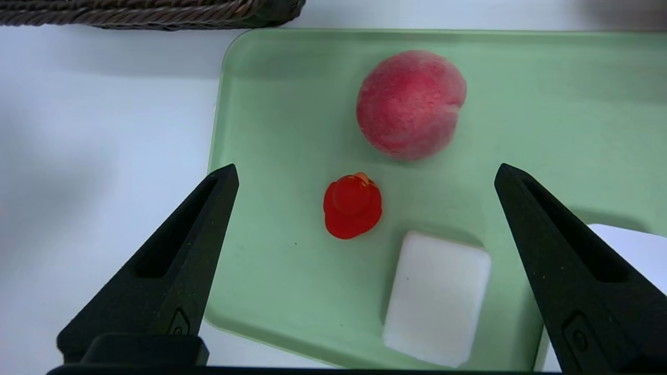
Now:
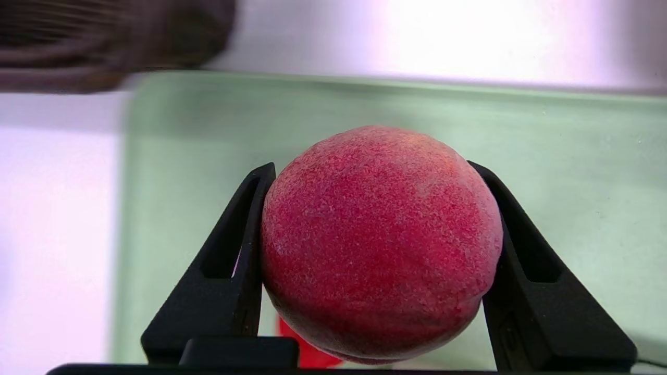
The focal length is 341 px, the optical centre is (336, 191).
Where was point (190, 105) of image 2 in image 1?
[270, 55]
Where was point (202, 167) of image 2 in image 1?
[276, 97]
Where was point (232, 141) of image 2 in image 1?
[298, 78]
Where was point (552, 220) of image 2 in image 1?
[526, 126]
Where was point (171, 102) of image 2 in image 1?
[256, 53]
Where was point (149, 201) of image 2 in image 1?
[236, 123]
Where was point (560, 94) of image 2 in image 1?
[533, 37]
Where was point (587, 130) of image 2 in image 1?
[552, 62]
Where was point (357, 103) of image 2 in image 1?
[388, 49]
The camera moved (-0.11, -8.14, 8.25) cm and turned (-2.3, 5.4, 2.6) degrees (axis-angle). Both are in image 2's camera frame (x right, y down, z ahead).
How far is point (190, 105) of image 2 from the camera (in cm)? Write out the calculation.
Same point in image 1: (270, 55)
Lens distortion: small
Corrected for the turn = (270, 55) rotated by (2.3, -5.4, -2.6) degrees = (228, 39)
Disparity in y = 39 - 105 = -66 px
Pixels from centre = 39 - 191 = -152 px
Depth = (focal length × move down - pixels from centre × move ahead) / disparity = (341 × (-8.14) - (-152) × 8.25) / (-66) = (-2775.74 - (-1254)) / (-66) = -1521.74 / (-66) = 23.1 cm
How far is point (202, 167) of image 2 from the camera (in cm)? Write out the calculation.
Same point in image 1: (276, 97)
Lens distortion: small
Corrected for the turn = (276, 97) rotated by (2.3, -5.4, -2.6) degrees = (237, 83)
Disparity in y = 83 - 167 = -84 px
Pixels from centre = 83 - 191 = -108 px
Depth = (focal length × move down - pixels from centre × move ahead) / disparity = (341 × (-8.14) - (-108) × 8.25) / (-84) = (-2775.74 - (-891)) / (-84) = -1884.74 / (-84) = 22.4 cm
